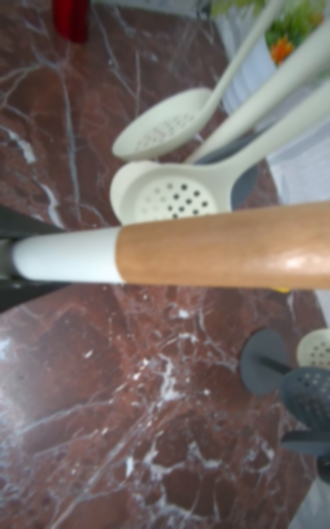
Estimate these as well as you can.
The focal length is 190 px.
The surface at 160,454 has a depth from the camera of 12.1 in.
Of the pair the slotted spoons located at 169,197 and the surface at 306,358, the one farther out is the surface at 306,358.
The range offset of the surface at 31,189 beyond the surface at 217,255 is 8.6 in.
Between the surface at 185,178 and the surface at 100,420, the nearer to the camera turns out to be the surface at 185,178.
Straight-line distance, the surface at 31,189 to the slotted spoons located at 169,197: 7.8 in.
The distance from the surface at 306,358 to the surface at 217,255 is 15.0 in.
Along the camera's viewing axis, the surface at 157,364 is 12.4 in out.
